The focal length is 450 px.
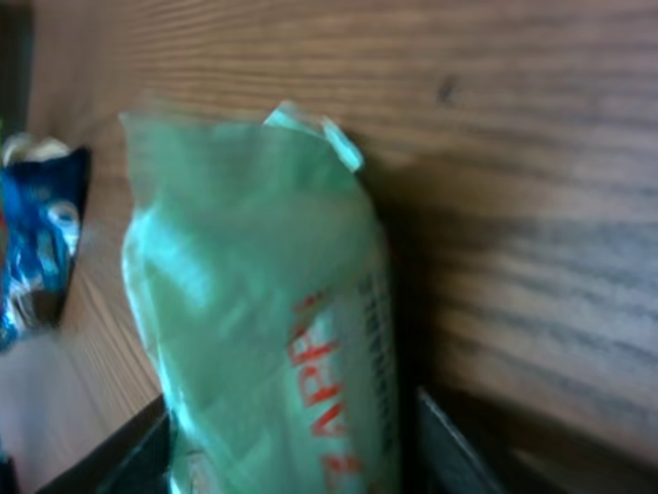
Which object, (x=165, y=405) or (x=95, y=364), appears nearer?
(x=165, y=405)

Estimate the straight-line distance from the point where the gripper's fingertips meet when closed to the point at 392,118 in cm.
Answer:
7.1

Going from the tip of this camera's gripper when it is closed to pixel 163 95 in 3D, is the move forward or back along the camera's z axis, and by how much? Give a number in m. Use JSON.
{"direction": "forward", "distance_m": 0.115}

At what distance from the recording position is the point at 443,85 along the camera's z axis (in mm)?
100

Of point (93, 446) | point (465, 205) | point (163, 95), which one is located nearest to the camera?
point (465, 205)

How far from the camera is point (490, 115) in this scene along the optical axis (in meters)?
0.092

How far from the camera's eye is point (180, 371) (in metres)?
0.077

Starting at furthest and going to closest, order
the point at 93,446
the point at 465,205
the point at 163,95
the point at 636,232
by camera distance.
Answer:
1. the point at 93,446
2. the point at 163,95
3. the point at 465,205
4. the point at 636,232

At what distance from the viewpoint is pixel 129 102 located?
0.245 m

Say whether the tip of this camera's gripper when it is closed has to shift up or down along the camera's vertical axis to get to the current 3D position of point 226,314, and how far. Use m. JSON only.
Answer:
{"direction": "up", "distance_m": 0.022}

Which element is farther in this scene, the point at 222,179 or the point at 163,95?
the point at 163,95

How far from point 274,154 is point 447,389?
62mm

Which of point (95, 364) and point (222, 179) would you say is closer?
point (222, 179)

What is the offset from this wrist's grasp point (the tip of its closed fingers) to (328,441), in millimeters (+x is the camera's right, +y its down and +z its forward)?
(6, 0, -15)

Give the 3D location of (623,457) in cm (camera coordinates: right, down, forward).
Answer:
(4.8, 3.4, 7.5)

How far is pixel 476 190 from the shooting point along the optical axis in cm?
9.4

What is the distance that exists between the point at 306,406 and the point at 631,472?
5.3 centimetres

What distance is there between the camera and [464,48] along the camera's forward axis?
0.096m

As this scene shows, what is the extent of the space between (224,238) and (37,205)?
275 millimetres

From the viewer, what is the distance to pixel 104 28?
282 millimetres

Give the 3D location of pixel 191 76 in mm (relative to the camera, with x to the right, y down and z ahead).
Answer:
(-60, -74, 189)

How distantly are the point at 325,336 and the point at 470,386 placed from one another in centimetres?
3.5

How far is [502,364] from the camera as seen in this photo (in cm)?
9.0

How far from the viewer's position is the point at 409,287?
0.106 metres

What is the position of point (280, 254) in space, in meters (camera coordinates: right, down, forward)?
(-0.009, 0.001, 0.081)

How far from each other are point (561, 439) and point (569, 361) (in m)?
0.014

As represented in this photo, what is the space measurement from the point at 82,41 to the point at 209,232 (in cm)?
33.0
